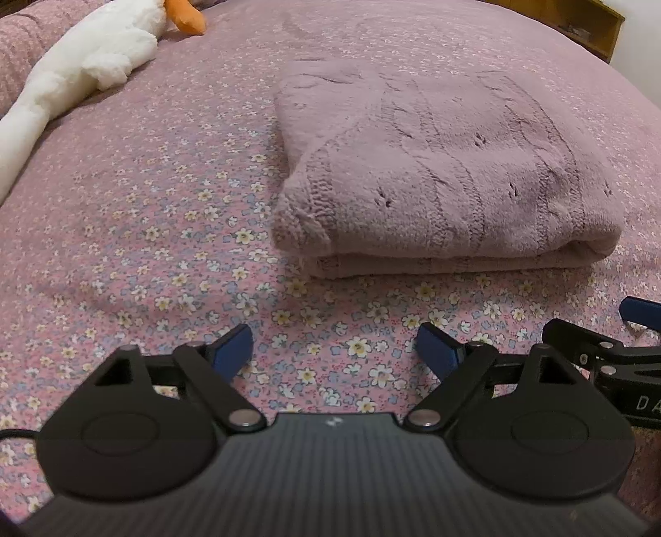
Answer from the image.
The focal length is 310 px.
What's the length of the vector from the spot at (302, 194) to the spot at (352, 374), in centimetres? Return JSON.
Answer:
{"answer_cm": 8.3}
Determine whether the spot at (329, 33) is located at a distance greater than 100 cm from the camera. Return JSON.
Answer:
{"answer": false}
How far is the spot at (350, 55) from me, looking through this camera, in centimetres? Return JSON.
Answer:
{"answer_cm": 36.5}
The spot at (484, 367) is how far from the camera, in centimetres? Return JSON.
Answer:
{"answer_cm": 7.8}
